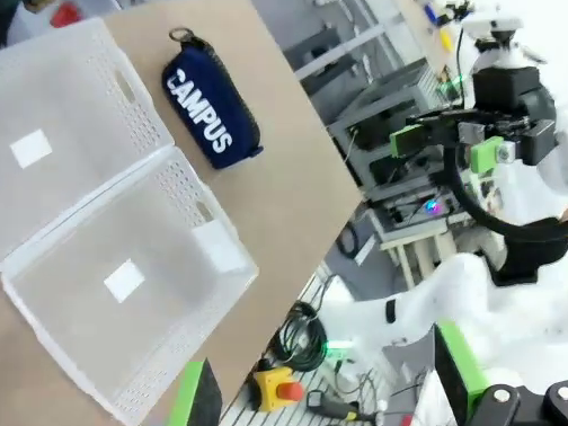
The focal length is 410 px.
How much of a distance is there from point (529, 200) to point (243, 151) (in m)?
1.93

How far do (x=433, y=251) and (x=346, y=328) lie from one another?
2125 millimetres

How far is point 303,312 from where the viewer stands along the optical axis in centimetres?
89.3

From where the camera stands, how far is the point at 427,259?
2831 mm

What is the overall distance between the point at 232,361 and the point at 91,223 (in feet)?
0.95

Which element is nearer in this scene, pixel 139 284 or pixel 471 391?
pixel 471 391

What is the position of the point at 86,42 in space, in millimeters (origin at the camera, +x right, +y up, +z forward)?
(-279, 239, 493)

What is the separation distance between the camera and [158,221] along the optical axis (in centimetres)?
56.0

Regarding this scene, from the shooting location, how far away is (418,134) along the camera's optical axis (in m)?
0.38

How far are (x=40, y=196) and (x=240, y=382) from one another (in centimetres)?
39.2

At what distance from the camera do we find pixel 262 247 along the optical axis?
0.70m

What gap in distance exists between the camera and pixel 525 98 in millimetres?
341

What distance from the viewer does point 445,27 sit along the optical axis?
2.34 metres

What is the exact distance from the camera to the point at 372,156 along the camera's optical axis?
2464 mm

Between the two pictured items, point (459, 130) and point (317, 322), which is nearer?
point (459, 130)

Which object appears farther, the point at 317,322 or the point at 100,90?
the point at 317,322

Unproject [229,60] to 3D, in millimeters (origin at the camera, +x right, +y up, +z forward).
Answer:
(-110, 300, 764)

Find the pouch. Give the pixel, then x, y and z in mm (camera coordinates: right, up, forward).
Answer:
(211,116), at (-116, 152, 629)
